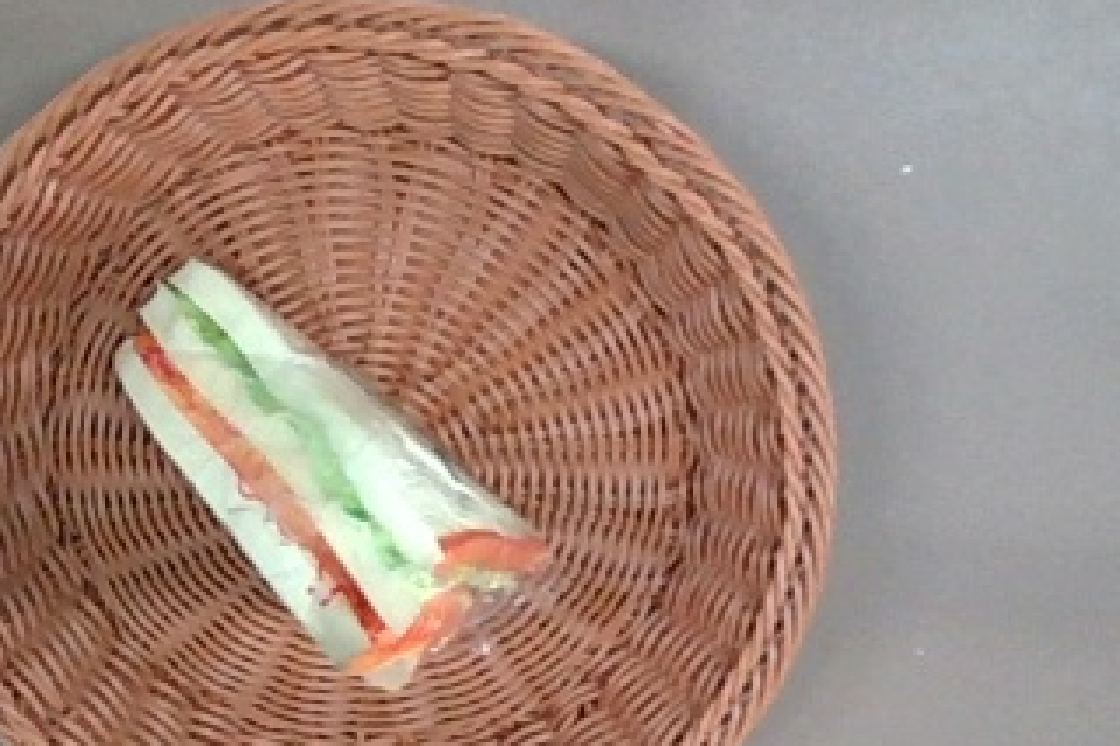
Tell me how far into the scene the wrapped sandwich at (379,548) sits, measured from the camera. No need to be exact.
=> The distance from the camera to the wrapped sandwich at (379,548) is 36 cm.
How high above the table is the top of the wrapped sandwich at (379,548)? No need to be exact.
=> Measured up from the table, the highest point of the wrapped sandwich at (379,548) is at 13 cm.
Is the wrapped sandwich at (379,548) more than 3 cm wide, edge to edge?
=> Yes.
